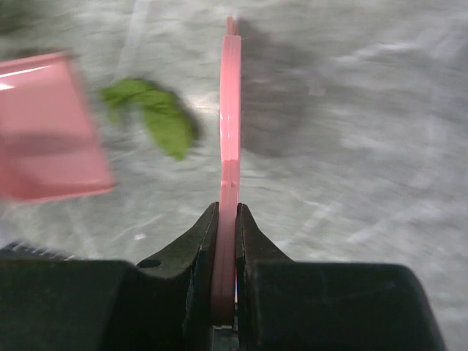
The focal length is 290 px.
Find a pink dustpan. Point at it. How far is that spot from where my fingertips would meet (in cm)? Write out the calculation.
Where the fingertips would meet: at (229, 209), depth ≈ 14.9 cm
Pink dustpan: at (53, 160), depth ≈ 32.4 cm
Forward = object depth − fingertip depth = 32.4 − 14.9 = 17.5 cm
Right of the fingertips ≈ -20.7 cm
Down from the fingertips ≈ -3.4 cm
Total distance = √(forward² + right² + down²) = √(17.5² + (-20.7)² + (-3.4)²) = 27.3 cm
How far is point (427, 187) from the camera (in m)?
0.246
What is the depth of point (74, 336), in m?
0.028
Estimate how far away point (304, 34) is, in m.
0.212
